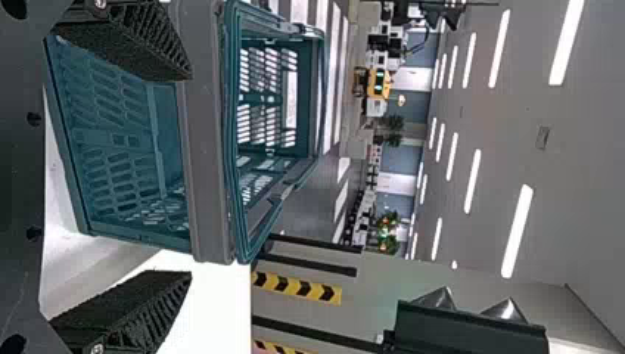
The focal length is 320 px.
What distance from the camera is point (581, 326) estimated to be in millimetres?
2283

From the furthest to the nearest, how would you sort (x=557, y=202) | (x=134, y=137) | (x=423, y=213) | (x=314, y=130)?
(x=423, y=213)
(x=557, y=202)
(x=314, y=130)
(x=134, y=137)

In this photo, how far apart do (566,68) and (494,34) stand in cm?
313.1

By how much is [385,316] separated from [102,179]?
2.51 metres

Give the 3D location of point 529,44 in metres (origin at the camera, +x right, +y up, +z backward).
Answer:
(2.921, 1.758, -4.258)

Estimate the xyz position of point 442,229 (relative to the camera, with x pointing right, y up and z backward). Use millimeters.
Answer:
(3156, -1305, -7727)

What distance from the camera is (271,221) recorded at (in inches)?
12.84

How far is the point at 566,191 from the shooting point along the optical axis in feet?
9.77

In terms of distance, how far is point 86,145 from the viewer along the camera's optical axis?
0.26 metres

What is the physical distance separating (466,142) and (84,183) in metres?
7.51

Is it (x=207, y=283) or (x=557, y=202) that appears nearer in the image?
(x=207, y=283)

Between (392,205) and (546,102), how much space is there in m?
8.91

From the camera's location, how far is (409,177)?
12.05 metres

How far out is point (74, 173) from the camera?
26.8 centimetres

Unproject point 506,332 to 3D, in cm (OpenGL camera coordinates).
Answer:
(96.0, -78.0, -157.0)

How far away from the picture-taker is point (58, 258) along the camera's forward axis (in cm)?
28.0

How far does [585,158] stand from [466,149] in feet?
13.56

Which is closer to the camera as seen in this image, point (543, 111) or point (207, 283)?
point (207, 283)

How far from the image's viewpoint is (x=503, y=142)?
477.1 cm

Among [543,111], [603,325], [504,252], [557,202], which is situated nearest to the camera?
[603,325]

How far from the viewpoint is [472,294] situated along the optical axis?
8.624 feet

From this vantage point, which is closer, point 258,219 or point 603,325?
point 258,219

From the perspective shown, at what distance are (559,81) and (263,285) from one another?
363.1 centimetres
